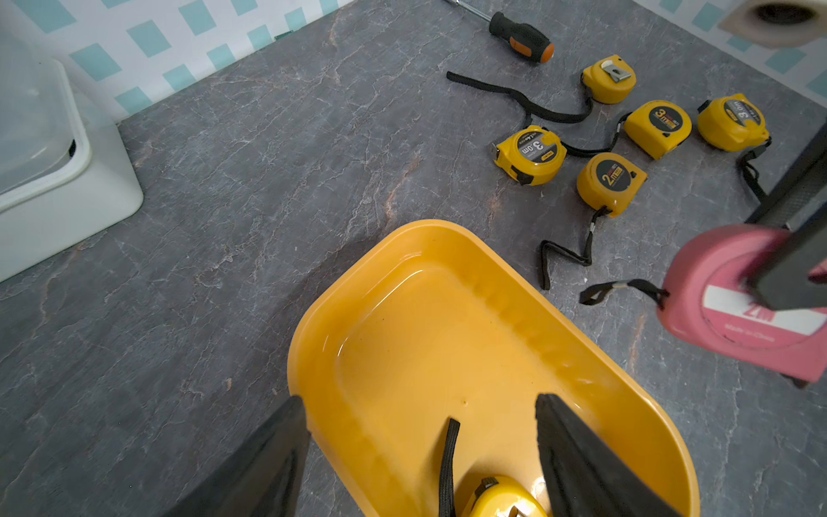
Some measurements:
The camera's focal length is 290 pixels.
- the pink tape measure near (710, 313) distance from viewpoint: 13 centimeters.
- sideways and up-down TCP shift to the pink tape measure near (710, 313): Right 13 centimeters; up 1 centimeter.
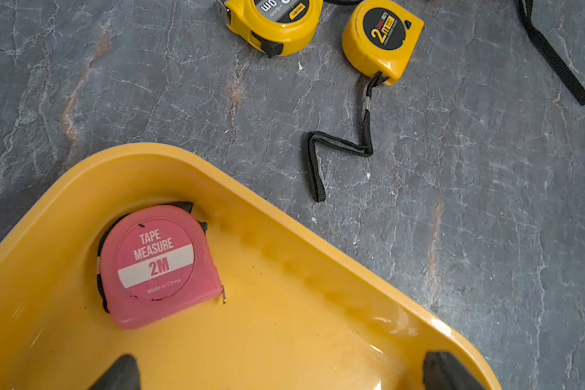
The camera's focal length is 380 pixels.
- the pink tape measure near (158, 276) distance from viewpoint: 21 centimeters.
